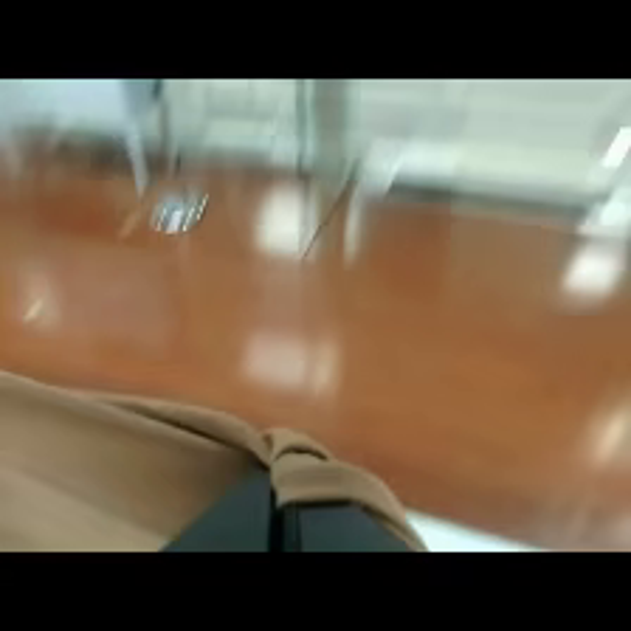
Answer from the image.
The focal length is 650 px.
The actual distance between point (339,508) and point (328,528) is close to 0.012 metres.
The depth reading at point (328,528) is 0.142 metres.
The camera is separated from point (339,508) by 0.154 metres.
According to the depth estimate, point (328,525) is 0.143 metres from the camera.
